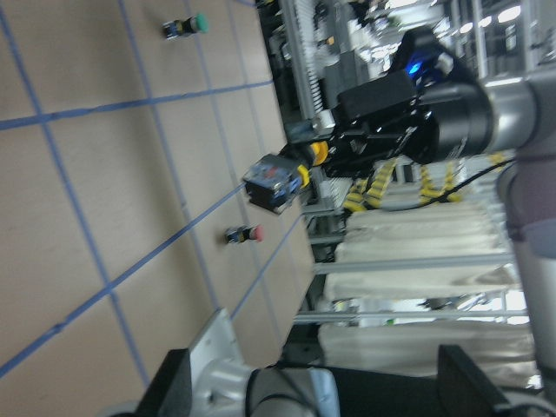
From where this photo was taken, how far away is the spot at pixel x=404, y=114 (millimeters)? 362 millimeters
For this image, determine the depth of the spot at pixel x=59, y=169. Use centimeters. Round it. 49 centimeters
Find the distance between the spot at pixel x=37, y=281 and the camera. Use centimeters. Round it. 45 centimeters
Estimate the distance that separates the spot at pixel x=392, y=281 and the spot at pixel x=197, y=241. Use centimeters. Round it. 128 centimeters
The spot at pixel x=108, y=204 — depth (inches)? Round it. 22 inches
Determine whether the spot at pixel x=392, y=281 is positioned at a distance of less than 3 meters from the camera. yep
